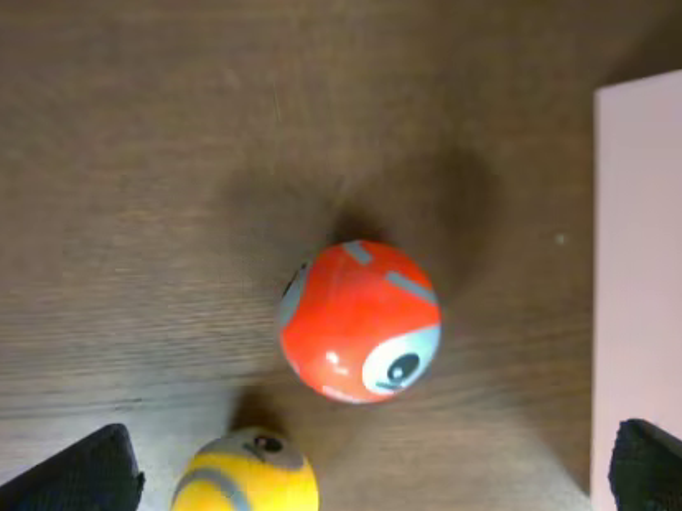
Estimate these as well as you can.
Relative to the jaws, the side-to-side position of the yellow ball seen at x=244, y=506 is 4.9 cm left.
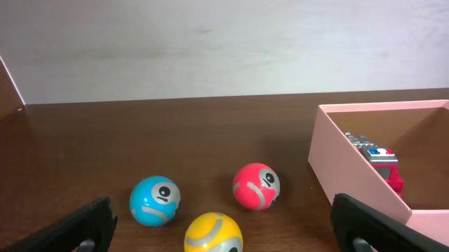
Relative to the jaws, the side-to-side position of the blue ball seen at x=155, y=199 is 7.7 cm left.
